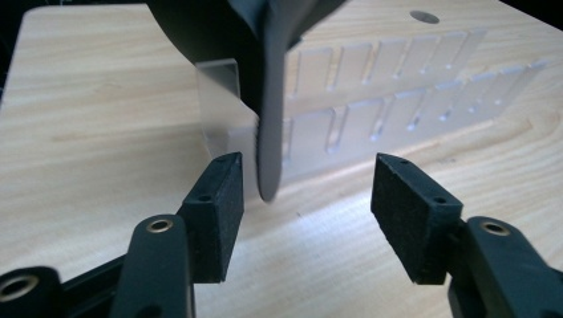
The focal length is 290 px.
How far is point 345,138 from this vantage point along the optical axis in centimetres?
20.3

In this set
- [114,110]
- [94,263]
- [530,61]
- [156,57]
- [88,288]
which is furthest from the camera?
[530,61]

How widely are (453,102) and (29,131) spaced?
332 millimetres

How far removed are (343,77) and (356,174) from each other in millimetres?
89

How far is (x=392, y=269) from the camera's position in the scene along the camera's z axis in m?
0.181

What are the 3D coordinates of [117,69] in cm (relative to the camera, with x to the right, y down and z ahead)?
(-16.1, -8.9, 27.7)

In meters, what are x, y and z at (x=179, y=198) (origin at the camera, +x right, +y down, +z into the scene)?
(-0.070, 0.026, 0.195)

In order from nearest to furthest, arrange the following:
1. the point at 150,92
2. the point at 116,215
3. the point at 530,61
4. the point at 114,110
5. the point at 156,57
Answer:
the point at 116,215
the point at 114,110
the point at 150,92
the point at 156,57
the point at 530,61

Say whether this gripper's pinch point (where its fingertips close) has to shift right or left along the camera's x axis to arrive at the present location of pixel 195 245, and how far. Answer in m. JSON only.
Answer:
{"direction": "left", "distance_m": 0.032}

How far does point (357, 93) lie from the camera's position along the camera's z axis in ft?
0.916

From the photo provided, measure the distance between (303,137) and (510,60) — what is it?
0.398m

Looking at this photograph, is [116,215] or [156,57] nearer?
[116,215]

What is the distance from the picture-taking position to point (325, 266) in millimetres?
177

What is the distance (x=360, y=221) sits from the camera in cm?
20.1

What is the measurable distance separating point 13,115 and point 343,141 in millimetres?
256

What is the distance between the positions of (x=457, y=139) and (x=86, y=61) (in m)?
0.367

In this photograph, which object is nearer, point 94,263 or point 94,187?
point 94,263

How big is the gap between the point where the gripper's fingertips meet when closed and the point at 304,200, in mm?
98

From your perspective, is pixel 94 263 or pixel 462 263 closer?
pixel 462 263

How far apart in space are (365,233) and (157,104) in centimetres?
20.4

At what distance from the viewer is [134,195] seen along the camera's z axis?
0.631ft

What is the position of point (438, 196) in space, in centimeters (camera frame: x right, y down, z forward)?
(4.0, 0.9, 7.3)

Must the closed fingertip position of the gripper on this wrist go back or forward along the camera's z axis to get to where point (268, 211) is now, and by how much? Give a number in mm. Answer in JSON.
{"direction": "forward", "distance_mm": 85}

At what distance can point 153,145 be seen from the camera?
22.2 centimetres

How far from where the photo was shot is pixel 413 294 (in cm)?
17.3

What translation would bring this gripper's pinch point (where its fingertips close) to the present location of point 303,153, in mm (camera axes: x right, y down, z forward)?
(5, -11, 85)

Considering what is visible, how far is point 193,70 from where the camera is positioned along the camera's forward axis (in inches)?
11.48
